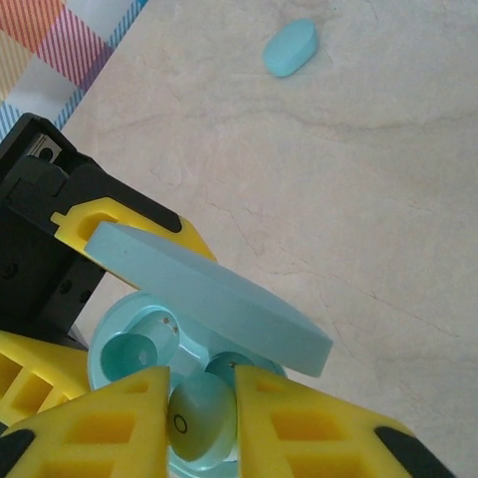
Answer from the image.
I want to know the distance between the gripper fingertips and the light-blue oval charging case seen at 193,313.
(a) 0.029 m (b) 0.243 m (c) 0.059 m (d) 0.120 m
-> (a) 0.029 m
